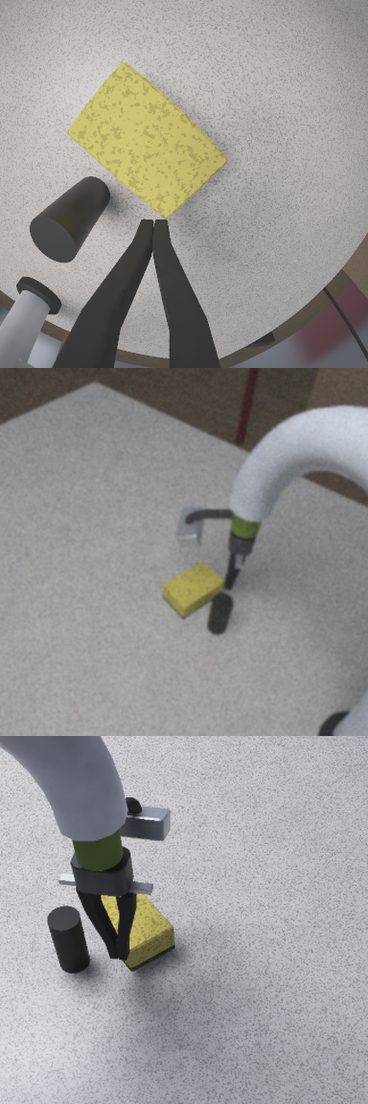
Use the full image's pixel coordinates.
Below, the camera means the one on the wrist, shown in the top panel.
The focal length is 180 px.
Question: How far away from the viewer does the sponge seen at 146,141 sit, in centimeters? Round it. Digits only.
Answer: 10

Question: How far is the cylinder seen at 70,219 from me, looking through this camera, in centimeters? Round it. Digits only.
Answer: 9

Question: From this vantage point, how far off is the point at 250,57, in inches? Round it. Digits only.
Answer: 5

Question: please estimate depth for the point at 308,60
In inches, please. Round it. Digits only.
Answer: 5

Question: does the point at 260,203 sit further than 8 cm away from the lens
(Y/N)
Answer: Y.

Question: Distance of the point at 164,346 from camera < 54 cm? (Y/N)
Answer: Y.

